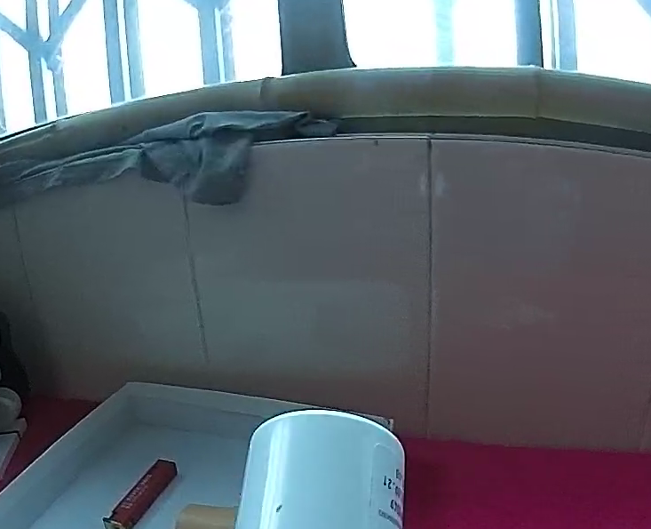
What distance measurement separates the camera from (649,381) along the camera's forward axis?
39.0cm

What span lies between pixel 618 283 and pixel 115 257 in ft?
1.381

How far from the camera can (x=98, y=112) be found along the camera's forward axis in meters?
0.472

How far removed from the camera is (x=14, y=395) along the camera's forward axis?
467 millimetres

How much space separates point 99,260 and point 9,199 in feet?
0.401

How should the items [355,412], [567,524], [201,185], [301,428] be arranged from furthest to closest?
[355,412] > [201,185] > [567,524] > [301,428]

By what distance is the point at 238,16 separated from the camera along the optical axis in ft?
2.000

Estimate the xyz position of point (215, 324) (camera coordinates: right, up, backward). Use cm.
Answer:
(-9.5, -5.0, -46.7)

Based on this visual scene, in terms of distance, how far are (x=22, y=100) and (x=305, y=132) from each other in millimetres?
524

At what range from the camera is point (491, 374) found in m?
0.422

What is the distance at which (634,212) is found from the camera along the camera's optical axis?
14.36 inches

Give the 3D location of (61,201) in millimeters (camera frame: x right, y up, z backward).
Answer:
(-240, 70, -467)

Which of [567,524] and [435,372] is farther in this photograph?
[435,372]

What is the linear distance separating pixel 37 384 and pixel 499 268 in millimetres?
484

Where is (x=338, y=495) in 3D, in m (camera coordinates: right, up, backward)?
(0.003, -0.043, -0.097)

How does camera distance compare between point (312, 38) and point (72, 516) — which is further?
point (312, 38)

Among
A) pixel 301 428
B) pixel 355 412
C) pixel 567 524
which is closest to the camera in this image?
pixel 301 428

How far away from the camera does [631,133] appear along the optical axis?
1.278ft

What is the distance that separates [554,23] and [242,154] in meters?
0.382

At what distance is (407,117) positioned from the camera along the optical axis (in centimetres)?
42.3

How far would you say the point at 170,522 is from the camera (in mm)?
349

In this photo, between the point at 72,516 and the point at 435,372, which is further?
the point at 435,372

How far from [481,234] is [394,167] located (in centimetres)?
8.0
